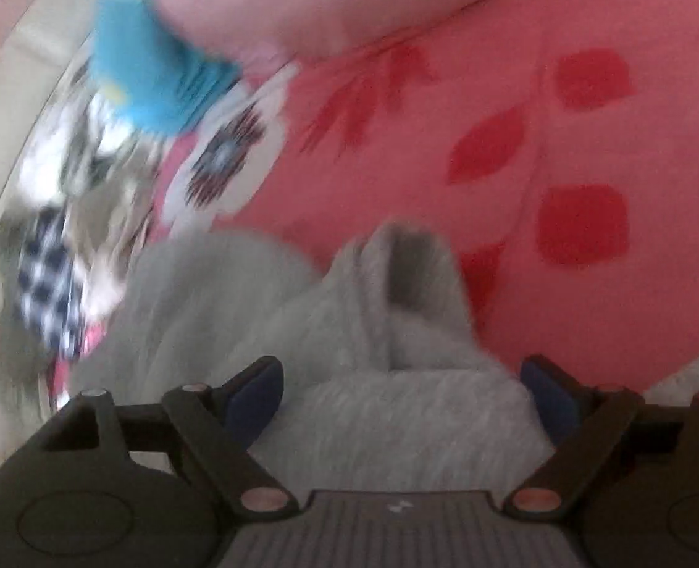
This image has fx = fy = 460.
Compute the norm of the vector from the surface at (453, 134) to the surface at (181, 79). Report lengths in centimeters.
31.4 cm.
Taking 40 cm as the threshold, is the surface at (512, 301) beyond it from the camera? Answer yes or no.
No.
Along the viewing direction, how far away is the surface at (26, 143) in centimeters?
84.6 cm.
